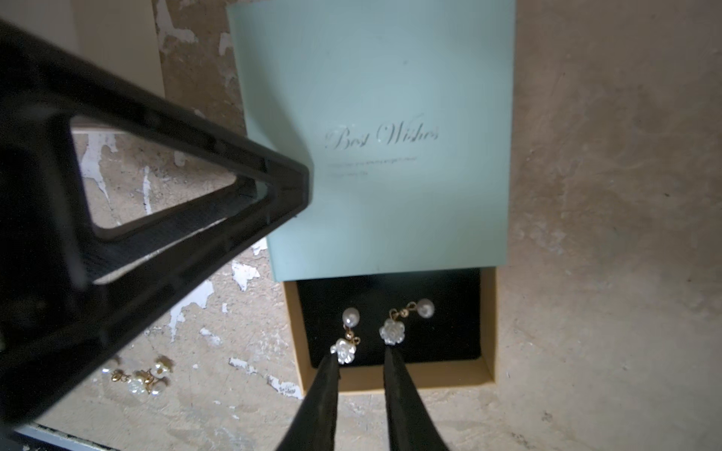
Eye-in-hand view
<question>how far left right up down to get on the box seen at x=375, y=136</question>
<answer>right by 0.005 metres and up by 0.074 metres</answer>
<question>How far forward until the jaws are level with the box seen at x=375, y=136?</question>
<answer>approx. 0.029 metres</answer>
